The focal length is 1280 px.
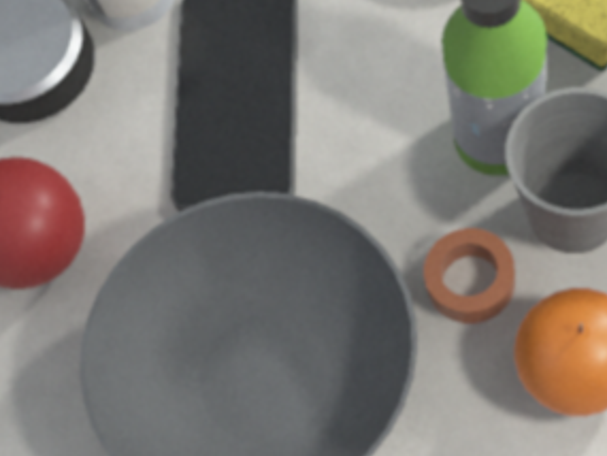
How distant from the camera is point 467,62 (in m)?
0.659

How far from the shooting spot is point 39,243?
72.3 centimetres

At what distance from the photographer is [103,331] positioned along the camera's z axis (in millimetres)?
707

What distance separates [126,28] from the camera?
2.753 ft

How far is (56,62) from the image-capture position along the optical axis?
79.7cm

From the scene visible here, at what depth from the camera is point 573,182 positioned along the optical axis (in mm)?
739

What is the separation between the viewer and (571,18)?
754 mm

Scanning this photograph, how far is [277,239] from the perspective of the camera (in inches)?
28.75

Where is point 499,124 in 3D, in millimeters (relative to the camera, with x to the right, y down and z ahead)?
(106, -56, 699)

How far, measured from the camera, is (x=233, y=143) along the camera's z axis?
30.86 inches
